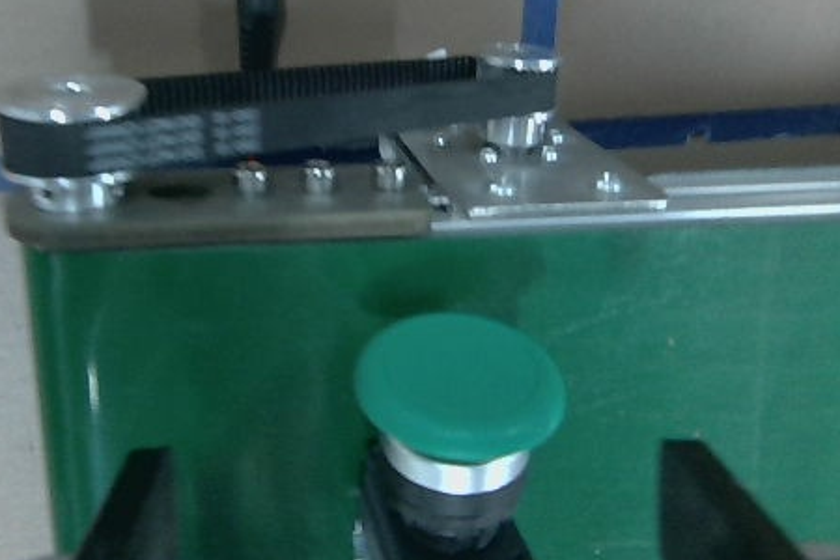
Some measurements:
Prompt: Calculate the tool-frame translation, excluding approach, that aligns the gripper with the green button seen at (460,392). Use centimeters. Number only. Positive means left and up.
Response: [-0.9, +1.4]

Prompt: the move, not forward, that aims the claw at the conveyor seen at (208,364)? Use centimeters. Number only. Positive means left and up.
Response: [+4.0, +1.4]

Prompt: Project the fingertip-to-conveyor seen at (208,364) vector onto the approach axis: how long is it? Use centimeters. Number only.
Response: 1.6

